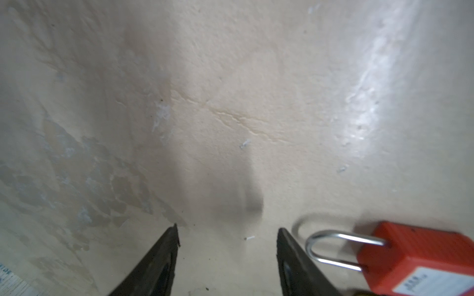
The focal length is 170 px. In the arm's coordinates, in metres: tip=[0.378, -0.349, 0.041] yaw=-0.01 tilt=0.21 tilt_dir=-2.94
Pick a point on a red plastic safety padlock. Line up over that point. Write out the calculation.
Red plastic safety padlock: pixel (413, 261)
Going straight down, the gripper lands at: (233, 204)
Offset right in the picture ≈ 0.097 m
Offset up in the picture ≈ 0.000 m
Picture right, in the arm's axes = (cos(yaw), sin(yaw)) = (cos(-0.01), sin(-0.01)) = (1.000, -0.010)
Picture up, in the arm's axes = (-sin(yaw), cos(yaw)) = (0.010, 1.000)
Move = offset right × picture right + offset up × picture up = 0.097 × (1.000, -0.010) + 0.000 × (0.010, 1.000) = (0.097, -0.001) m
New position = tip + move = (0.378, -0.349) + (0.097, -0.001) = (0.475, -0.350) m
Length of the move = √(0.097² + (-0.001)²) = 0.097 m
Lined up already (within 0.02 m)? 0.097 ≥ 0.02, so no
